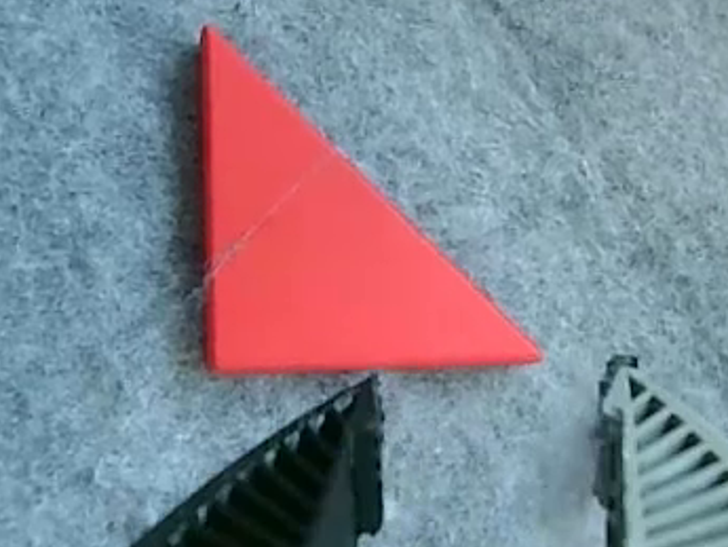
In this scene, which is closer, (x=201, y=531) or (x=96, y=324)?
(x=201, y=531)

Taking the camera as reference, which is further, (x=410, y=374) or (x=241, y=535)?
(x=410, y=374)

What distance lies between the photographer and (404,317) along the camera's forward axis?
7.52 inches

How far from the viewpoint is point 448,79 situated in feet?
0.707

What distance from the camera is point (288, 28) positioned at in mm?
207

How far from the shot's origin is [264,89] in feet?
0.635

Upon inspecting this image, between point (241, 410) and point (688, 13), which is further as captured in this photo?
point (688, 13)

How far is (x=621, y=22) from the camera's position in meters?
0.234

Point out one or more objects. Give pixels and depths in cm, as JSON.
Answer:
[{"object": "red triangle", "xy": [319, 237], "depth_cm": 19.0}]

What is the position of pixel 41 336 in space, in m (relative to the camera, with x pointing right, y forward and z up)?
(-0.058, 0.178, -0.011)

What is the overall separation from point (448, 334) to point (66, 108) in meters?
0.086

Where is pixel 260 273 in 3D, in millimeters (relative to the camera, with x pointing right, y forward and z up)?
(-20, 186, 0)

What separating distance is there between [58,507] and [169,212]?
0.191 ft

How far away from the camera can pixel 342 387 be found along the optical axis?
192 millimetres

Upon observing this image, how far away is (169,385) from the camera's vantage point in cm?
18.3

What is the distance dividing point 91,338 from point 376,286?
0.054 meters

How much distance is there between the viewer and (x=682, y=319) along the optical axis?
0.721ft

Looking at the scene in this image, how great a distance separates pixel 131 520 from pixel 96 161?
68 mm
